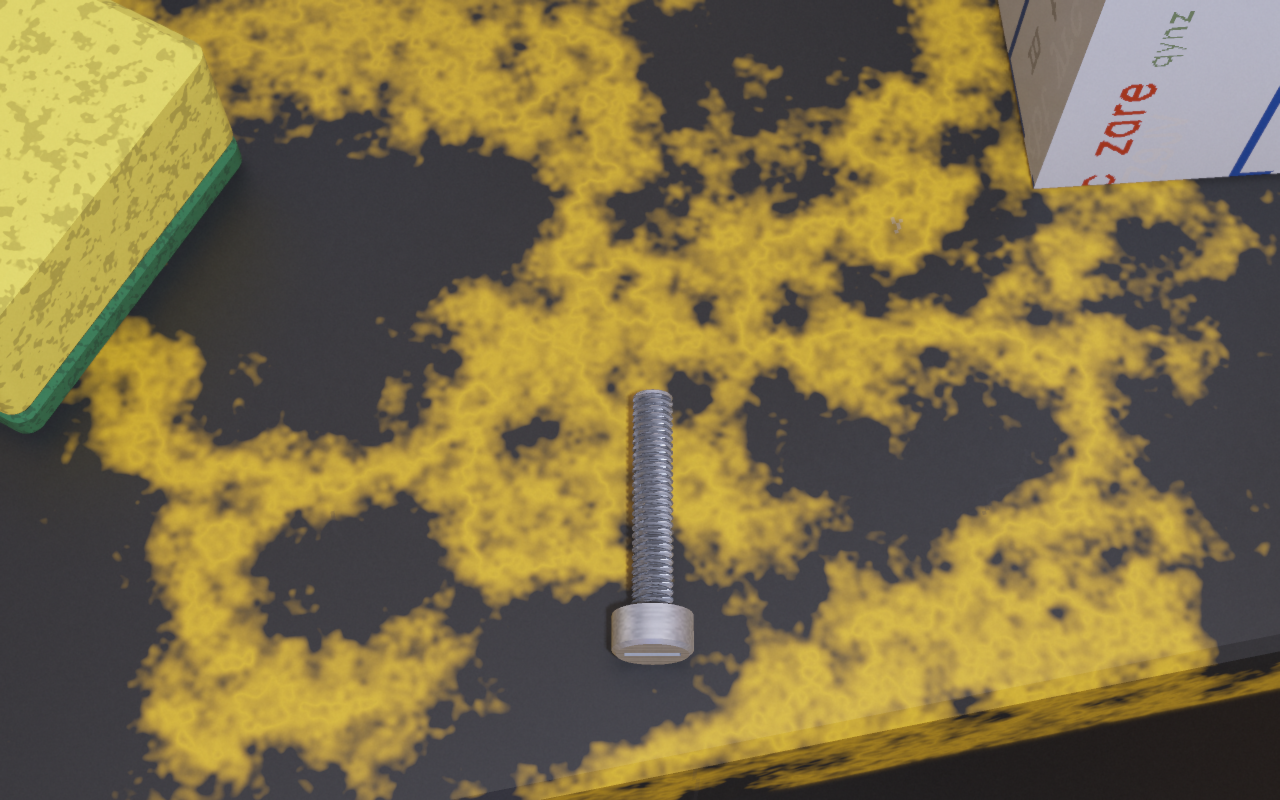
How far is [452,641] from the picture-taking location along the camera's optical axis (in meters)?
0.257

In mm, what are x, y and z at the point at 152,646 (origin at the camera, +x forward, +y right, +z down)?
(256, -69, 35)

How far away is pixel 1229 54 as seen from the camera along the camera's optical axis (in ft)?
0.840

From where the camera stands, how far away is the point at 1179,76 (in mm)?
260

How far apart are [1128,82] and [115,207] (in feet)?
0.480

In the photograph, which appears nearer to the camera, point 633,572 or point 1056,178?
point 633,572

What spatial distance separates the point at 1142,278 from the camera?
28.1 cm

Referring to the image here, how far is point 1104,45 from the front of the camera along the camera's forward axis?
25.2 cm

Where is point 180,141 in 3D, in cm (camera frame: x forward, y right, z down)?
(26.7, -6.8, -3.8)

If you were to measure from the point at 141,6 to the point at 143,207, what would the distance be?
5.2cm

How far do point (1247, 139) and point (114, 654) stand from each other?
185mm

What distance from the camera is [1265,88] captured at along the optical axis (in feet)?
0.868

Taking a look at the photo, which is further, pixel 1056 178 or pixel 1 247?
pixel 1056 178

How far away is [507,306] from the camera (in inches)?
10.97

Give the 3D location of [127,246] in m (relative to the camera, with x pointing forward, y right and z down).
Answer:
(0.267, -0.076, -0.023)

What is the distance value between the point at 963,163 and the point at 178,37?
12.2 centimetres

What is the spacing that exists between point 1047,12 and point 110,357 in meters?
0.151

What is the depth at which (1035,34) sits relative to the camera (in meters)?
0.279

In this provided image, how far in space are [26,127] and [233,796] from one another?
98mm

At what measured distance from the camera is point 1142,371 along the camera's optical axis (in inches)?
10.79
